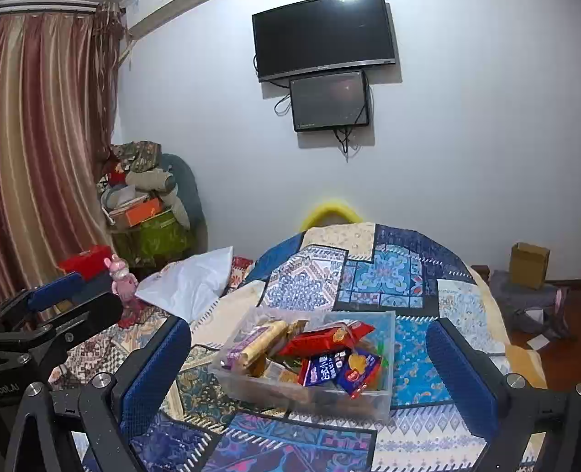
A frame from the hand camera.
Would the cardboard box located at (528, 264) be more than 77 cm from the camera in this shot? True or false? True
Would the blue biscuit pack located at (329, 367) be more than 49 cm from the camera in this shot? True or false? False
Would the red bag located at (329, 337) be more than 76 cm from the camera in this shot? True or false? False
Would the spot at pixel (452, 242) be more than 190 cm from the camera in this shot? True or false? False
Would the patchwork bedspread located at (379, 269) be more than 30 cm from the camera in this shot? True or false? True
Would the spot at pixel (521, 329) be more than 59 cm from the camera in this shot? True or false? True
